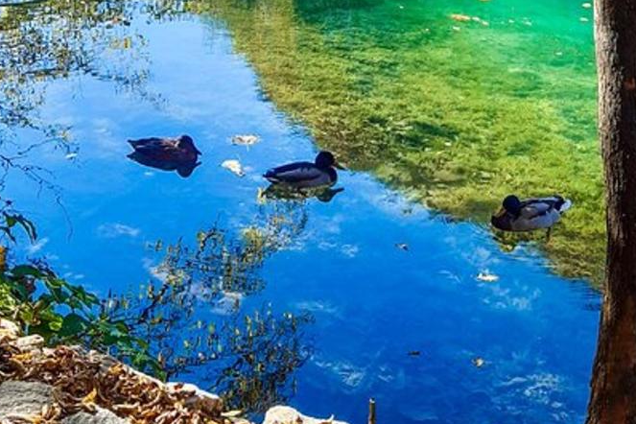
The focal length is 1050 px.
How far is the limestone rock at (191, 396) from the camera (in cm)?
340.2
